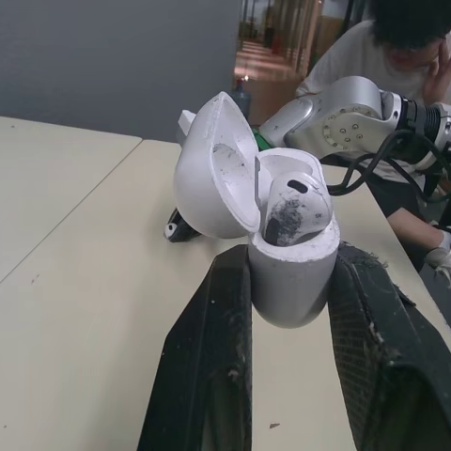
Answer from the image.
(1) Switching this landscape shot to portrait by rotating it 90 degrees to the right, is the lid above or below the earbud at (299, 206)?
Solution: above
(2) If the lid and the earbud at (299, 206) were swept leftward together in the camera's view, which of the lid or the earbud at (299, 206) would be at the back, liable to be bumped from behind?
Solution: the earbud
